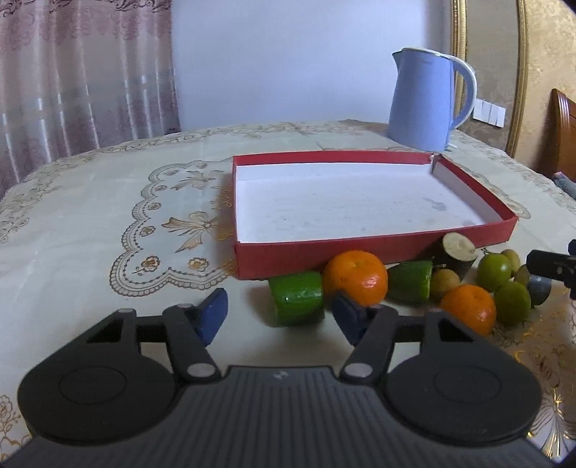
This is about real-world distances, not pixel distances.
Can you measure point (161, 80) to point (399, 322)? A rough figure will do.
It's about 138 cm.

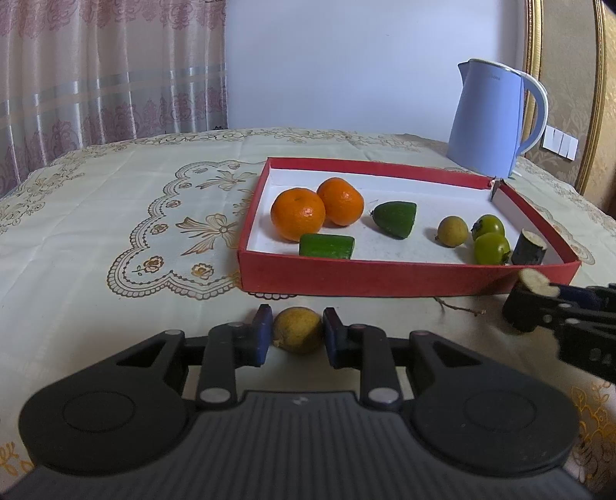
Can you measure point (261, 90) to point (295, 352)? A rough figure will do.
It's about 124 cm.

